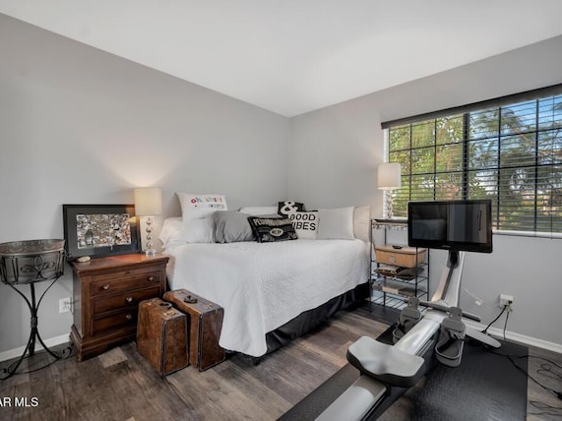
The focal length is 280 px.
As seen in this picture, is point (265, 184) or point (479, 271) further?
point (265, 184)

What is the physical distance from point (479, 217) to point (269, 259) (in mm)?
1525

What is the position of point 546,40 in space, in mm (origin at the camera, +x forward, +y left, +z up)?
(2291, -2185, 1396)

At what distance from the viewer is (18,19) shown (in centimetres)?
209

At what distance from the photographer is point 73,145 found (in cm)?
234

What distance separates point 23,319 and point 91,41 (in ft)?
7.56

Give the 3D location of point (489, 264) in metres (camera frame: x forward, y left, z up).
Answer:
(2.55, -1.91, -0.49)

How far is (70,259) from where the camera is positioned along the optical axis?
2.28m

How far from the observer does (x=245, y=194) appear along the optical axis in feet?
12.4

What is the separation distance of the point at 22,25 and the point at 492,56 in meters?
3.93

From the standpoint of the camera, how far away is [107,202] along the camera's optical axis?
2532 millimetres

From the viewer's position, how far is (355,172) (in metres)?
3.57

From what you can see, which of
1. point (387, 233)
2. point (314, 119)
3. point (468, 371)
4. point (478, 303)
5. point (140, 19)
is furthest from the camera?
point (314, 119)

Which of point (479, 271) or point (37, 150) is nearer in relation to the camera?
point (37, 150)

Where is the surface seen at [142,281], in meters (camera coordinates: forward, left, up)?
(2.29, 1.14, -0.59)

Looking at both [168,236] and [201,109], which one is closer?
[168,236]

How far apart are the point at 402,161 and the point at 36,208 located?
3.51m

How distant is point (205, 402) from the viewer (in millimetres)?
1583

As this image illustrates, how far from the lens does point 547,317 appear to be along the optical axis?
228 centimetres

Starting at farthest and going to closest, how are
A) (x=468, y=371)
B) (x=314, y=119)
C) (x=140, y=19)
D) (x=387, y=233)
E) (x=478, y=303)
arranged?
(x=314, y=119)
(x=387, y=233)
(x=478, y=303)
(x=140, y=19)
(x=468, y=371)

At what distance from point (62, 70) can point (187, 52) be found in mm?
1019

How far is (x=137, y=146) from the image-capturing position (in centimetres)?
272

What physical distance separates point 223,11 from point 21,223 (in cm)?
219
